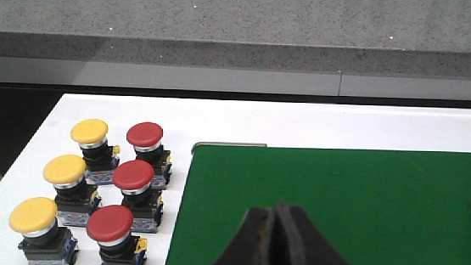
Query: How wide do my fingers need to spread to hold the red button seen at (x=110, y=222)? (in mm) Just the number.
Result: 37
Query: How far from the camera would you say the red button seen at (x=110, y=222) is? (in mm) Just the number.
Result: 356
